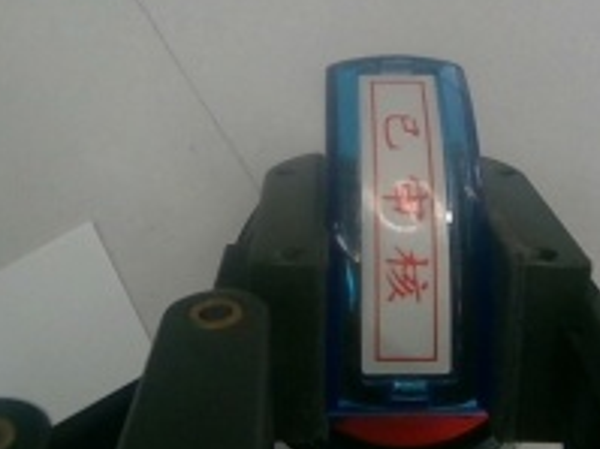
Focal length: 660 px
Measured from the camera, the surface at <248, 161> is 155 mm away.
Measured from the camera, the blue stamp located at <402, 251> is 83 mm away.
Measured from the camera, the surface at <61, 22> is 171 mm away.
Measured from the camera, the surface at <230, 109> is 160 mm away.
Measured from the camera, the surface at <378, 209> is 85 mm away.
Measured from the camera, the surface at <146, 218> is 152 mm away.
